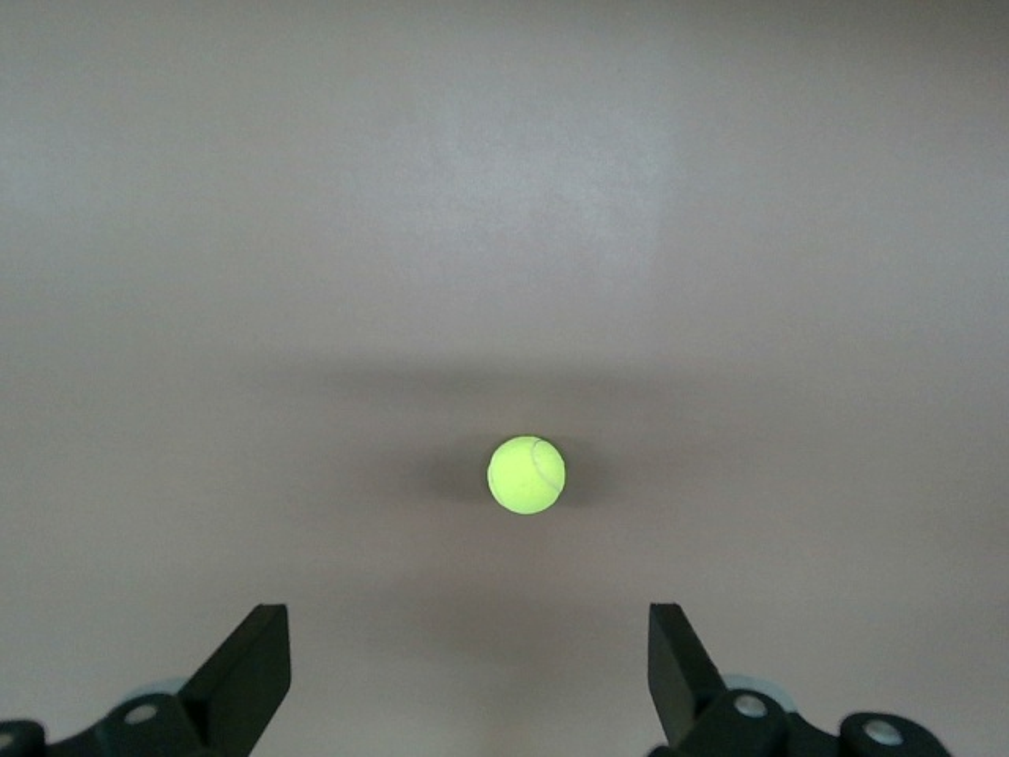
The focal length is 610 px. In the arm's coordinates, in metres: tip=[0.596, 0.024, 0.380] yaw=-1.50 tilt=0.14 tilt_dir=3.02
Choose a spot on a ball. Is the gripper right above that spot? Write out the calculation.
Ball: pixel (527, 464)
Going straight down, the gripper lands at: (508, 361)
Error right in the image ≈ 0.015 m
Error up in the image ≈ -0.067 m
Image right, in the arm's axes = (cos(yaw), sin(yaw)) = (cos(-1.50), sin(-1.50)) = (0.071, -0.997)
Image up, in the arm's axes = (-sin(yaw), cos(yaw)) = (0.997, 0.071)
Move = error right * image right + error up * image up = 0.015 * (0.071, -0.997) + (-0.067) * (0.997, 0.071) = (-0.066, -0.020) m
Goal = tip + move = (0.596, 0.024) + (-0.066, -0.020) = (0.530, 0.004) m
Distance to move = sqrt((-0.066)^2 + (-0.020)^2) = 0.069 m
Lined up (within 0.02 m)? 0.069 >= 0.02, so no
